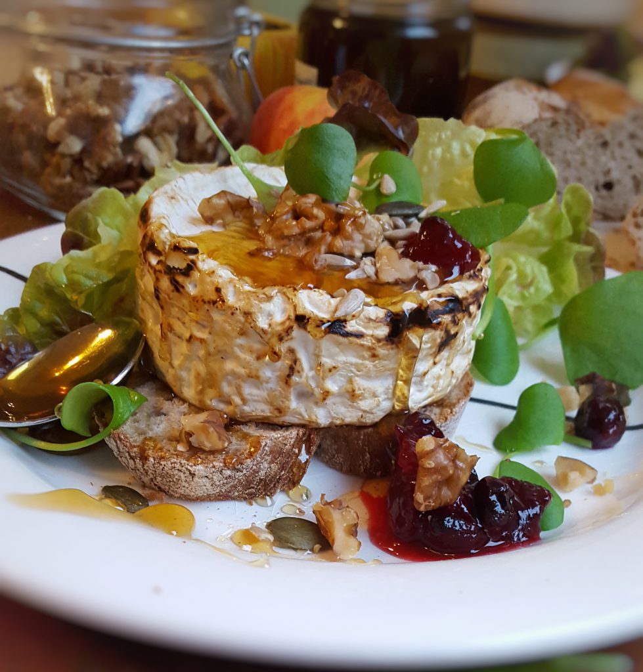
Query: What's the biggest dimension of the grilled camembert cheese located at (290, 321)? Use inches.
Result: I'd put the grilled camembert cheese located at (290, 321) at 4 inches.
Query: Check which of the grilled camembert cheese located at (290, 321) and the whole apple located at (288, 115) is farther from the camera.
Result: The whole apple.
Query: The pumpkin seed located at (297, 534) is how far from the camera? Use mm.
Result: Depth: 297 millimetres.
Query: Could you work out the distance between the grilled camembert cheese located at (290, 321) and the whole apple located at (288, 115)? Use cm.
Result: They're about 23 centimetres apart.
